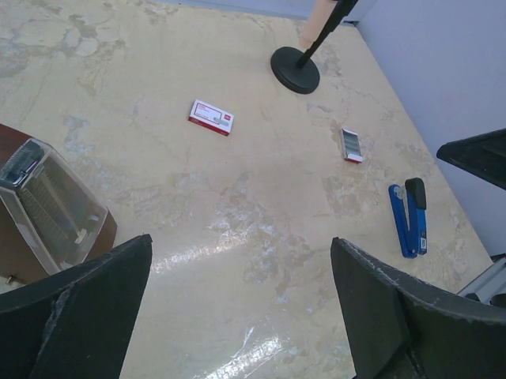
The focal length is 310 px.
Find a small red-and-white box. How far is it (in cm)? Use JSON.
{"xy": [211, 118], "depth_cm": 49.3}
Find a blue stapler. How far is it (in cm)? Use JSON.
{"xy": [409, 219], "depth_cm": 58.2}
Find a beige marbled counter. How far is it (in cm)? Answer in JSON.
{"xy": [238, 198], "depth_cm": 46.7}
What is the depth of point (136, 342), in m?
0.337
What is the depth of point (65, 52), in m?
0.437
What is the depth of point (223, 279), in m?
0.407
